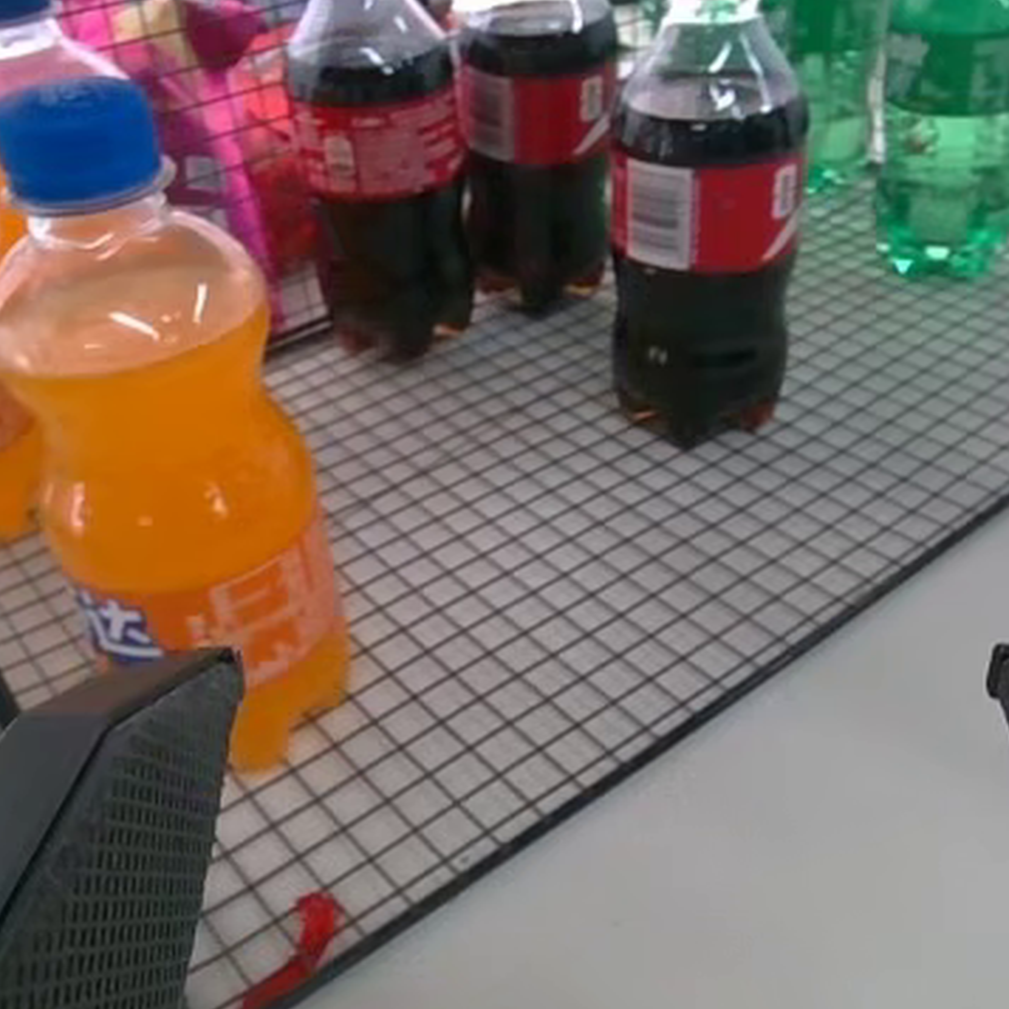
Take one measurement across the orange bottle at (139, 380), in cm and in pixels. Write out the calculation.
Actual size ~ 16.1 cm
Opposite edges: (62, 84), (242, 770)
Size in pixels = sqrt((242 - 62)**2 + (770 - 84)**2) = 709 px
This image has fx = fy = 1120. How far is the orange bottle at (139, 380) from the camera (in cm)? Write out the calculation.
Depth = focal length * actual size / size in pixels = 1120 * 16.1 / 709 = 25.4 cm
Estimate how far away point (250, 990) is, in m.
0.236
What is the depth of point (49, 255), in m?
0.214
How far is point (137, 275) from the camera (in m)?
0.215
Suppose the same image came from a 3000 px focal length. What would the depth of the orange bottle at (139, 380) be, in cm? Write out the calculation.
Depth = focal length * actual size / size in pixels = 3000 * 16.1 / 709 = 68.1 cm
